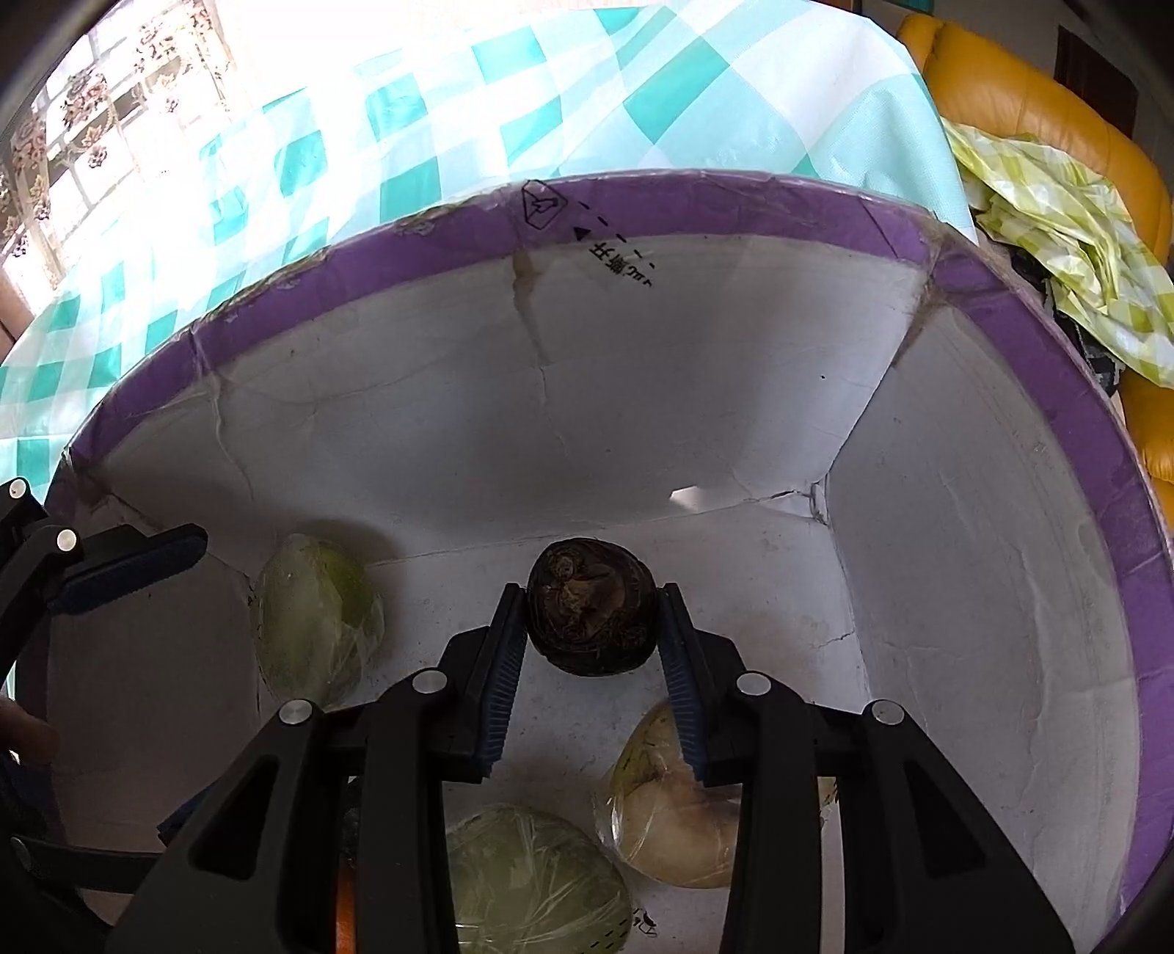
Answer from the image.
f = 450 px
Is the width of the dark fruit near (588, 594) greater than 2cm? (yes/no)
yes
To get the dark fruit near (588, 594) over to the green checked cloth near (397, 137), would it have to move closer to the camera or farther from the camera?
farther
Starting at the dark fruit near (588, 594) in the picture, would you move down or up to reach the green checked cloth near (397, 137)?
up
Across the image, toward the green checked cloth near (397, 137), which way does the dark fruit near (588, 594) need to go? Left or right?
left
